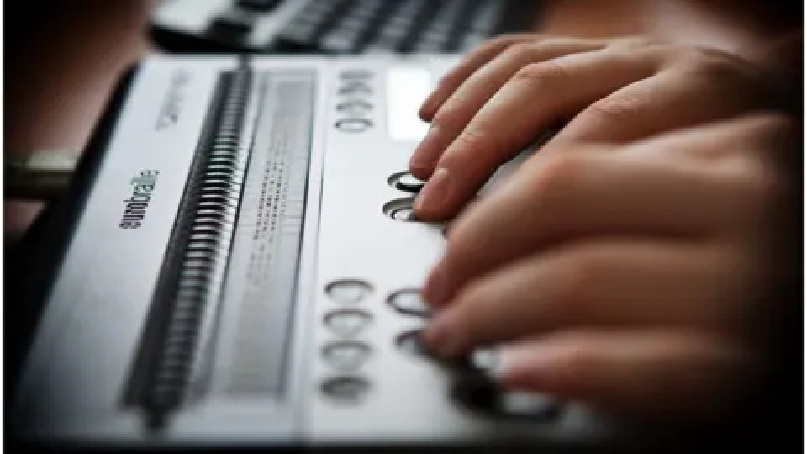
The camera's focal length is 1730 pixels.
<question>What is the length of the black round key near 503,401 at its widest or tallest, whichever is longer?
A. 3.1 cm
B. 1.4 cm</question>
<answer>A.</answer>
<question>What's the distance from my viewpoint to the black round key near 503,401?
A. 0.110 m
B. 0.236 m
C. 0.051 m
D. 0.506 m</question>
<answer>D.</answer>
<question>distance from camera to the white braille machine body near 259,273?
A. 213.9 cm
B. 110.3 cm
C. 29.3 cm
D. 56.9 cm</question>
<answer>D.</answer>
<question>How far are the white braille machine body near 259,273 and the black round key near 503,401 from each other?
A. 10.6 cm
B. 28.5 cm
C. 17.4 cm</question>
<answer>A.</answer>
